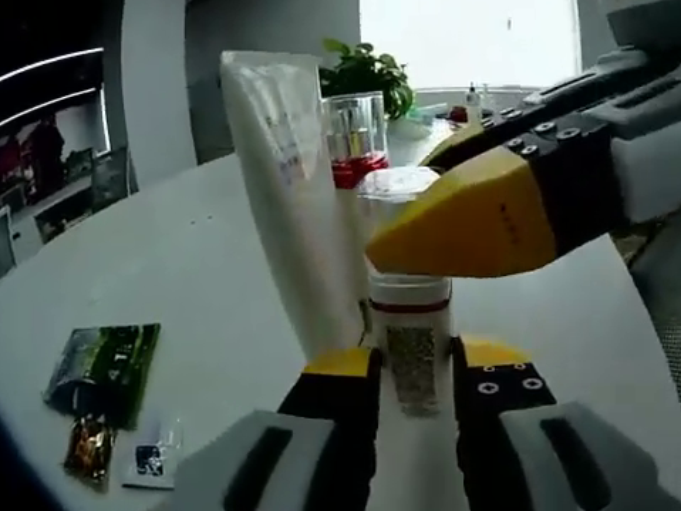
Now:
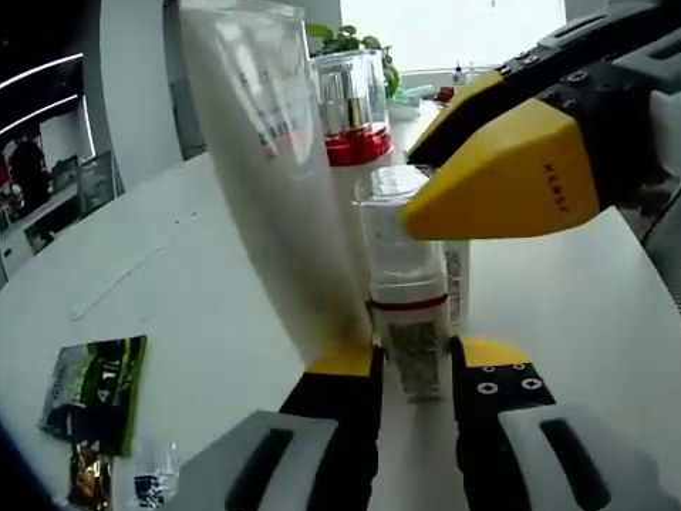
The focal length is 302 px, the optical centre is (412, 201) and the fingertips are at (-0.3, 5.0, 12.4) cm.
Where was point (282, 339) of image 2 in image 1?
[289, 336]
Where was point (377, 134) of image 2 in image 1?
[377, 162]
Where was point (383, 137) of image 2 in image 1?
[382, 164]
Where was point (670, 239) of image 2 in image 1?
[655, 261]
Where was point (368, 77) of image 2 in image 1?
[371, 113]
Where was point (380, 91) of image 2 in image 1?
[381, 125]
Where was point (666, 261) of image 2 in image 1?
[650, 281]
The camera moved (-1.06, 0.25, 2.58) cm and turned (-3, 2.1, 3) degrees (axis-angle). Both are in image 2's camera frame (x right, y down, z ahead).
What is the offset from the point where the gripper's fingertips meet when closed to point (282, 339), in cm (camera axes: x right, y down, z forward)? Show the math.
Match in image 1: (289, 336)
Lens distortion: too large to triangulate
Depth by eye ≈ 18.0 cm
Right of the camera ≈ -9.1 cm
Down from the camera ≈ 9.6 cm
From the fingertips = (right, down, depth) - fingertips = (-9.1, 9.6, 18.0) - (-0.3, 5.0, 12.4) = (-8.8, 4.6, 5.6) cm
Is that point where the fingertips would close? no
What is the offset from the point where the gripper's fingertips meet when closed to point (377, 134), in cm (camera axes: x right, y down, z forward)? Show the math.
Match in image 1: (377, 162)
Lens distortion: small
With the camera's turn undone = (377, 162) rotated by (3, -2.1, -3) degrees = (363, 148)
Parallax in x = 363 - 377 = -14 px
Pixels from centre = 363 - 412 = -49 px
Depth = (focal length * move right - pixels from centre * move ahead) / parallax = (302 * (-1.06) - (-49) * 2.58) / (-14) = (-320.12 - (-126.42)) / (-14) = -193.7 / (-14) = 13.8 cm
Right of the camera = (x - centre x) * depth / focal length = (377 - 412) * 13.8 / 302 = -1.6 cm
Down from the camera = (y - centre y) * depth / focal length = (134 - 201) * 13.8 / 302 = -3.1 cm
From the fingertips = (right, down, depth) - fingertips = (-1.6, -3.1, 13.8) - (-0.3, 5.0, 12.4) = (-1.3, -8.1, 1.4) cm
Is that point where the fingertips would close? no
